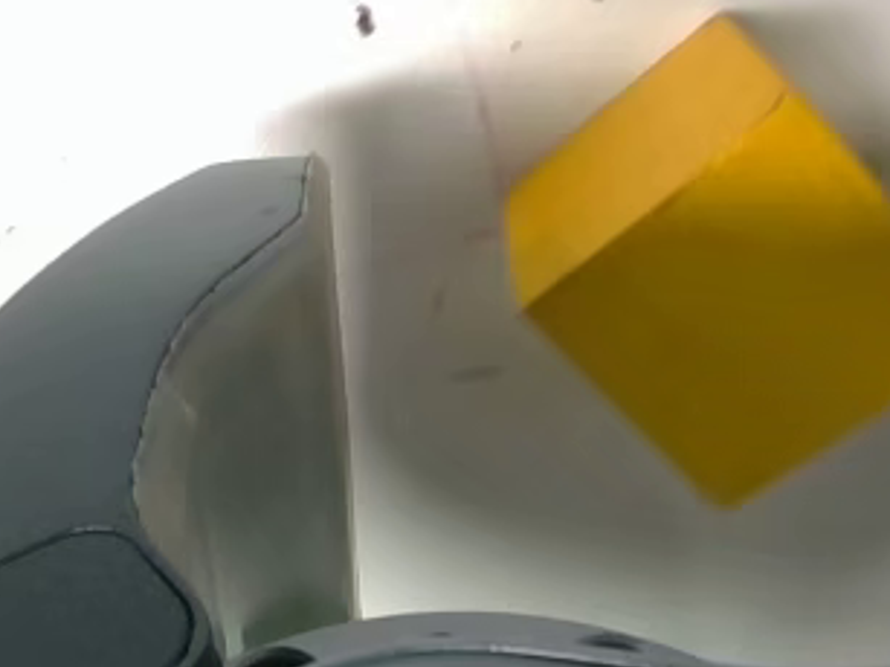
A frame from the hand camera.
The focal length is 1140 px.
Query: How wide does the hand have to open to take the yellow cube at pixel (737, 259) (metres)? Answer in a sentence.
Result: Edge to edge, the yellow cube at pixel (737, 259) spans 0.053 m.
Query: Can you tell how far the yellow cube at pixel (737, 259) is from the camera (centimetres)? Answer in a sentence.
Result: The range from the camera to the yellow cube at pixel (737, 259) is 13.0 cm.
